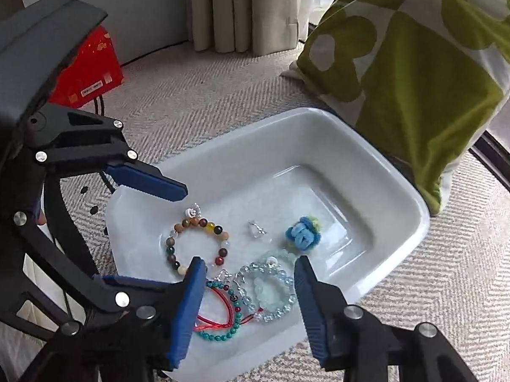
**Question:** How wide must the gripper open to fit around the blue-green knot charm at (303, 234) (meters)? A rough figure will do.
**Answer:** Approx. 0.03 meters

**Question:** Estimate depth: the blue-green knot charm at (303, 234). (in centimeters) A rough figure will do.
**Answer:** Approx. 26 centimeters

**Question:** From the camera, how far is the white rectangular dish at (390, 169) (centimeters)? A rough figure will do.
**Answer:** Approx. 25 centimeters

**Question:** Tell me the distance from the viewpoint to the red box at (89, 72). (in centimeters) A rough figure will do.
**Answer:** Approx. 44 centimeters

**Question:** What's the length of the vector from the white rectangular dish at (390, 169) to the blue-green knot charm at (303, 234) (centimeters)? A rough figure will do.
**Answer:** Approx. 12 centimeters

